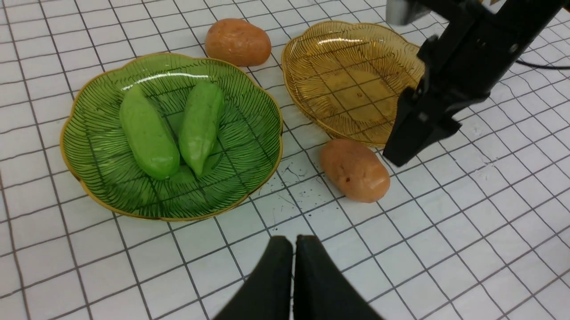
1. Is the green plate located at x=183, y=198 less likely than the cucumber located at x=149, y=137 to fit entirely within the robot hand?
Yes
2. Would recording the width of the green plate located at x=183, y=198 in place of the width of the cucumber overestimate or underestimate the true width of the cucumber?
Overestimate
